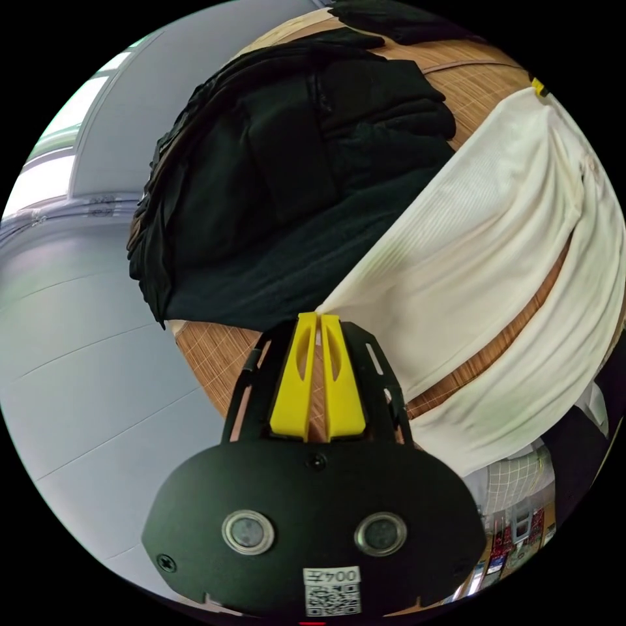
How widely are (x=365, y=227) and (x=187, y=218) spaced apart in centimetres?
28.8

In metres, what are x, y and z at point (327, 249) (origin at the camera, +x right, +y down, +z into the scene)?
(0.014, -0.084, 0.212)

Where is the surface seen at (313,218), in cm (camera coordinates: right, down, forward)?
(-0.2, -12.6, 21.0)

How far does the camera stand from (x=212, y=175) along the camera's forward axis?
7.58 inches

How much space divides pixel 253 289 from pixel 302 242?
0.105 metres

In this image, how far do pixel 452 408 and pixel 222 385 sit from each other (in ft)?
1.486

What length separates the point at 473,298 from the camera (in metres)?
0.173

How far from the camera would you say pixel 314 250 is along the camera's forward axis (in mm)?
218

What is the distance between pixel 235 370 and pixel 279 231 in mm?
285

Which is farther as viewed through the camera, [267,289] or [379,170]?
[267,289]

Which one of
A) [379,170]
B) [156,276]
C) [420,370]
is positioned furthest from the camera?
[156,276]

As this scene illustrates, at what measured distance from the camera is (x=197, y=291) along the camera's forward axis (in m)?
0.324

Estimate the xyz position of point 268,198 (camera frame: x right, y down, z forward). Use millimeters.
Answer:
(-61, -158, 204)

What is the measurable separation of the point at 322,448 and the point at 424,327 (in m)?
0.206

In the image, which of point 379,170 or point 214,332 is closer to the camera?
point 379,170

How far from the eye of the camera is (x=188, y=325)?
1.270 feet

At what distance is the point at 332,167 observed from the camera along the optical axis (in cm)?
17.1

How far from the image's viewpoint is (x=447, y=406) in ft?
0.693

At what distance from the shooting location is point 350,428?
6.1 cm

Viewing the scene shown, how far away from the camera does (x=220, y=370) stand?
37.4 cm

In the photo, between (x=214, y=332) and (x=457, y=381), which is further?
(x=214, y=332)

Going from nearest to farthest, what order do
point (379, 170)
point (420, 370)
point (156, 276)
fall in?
point (379, 170) → point (420, 370) → point (156, 276)

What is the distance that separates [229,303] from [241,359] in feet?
0.388
